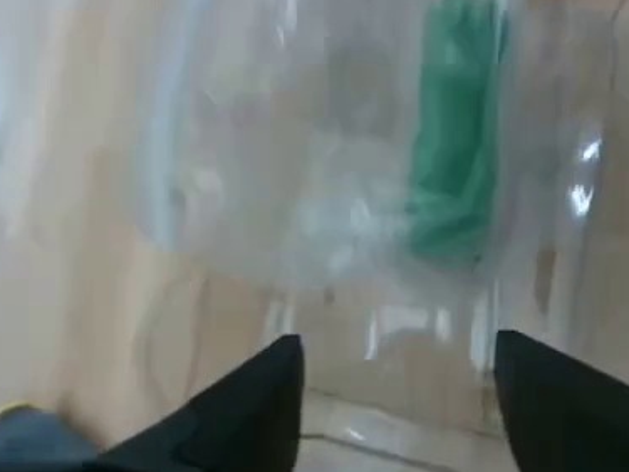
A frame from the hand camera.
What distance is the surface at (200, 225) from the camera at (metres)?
0.295 m
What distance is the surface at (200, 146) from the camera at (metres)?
0.305 m
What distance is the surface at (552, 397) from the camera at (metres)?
0.076 m
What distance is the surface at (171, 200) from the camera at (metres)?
0.301 m
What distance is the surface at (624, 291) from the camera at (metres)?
0.247 m
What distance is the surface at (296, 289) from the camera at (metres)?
0.277 m
